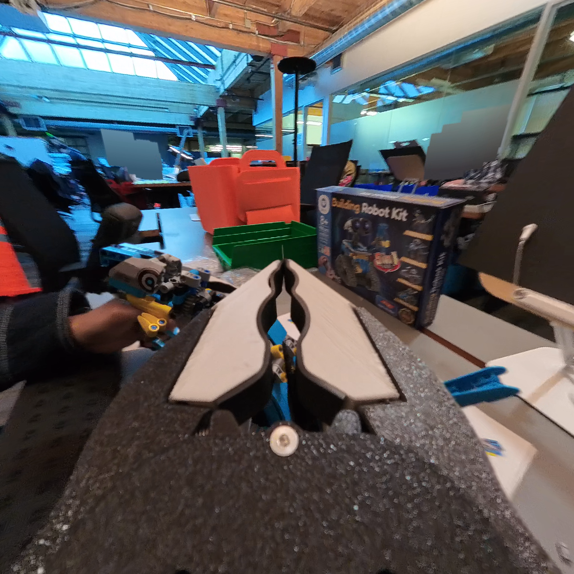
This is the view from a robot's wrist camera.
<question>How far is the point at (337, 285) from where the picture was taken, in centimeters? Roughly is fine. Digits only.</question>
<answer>62</answer>
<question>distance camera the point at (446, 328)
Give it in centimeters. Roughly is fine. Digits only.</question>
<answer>45</answer>
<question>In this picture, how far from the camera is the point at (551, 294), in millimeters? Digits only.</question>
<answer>273</answer>
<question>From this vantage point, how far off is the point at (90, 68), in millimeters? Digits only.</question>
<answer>4638</answer>
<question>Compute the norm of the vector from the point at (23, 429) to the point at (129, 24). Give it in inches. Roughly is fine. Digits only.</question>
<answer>226</answer>
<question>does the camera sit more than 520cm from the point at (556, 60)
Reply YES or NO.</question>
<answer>NO</answer>
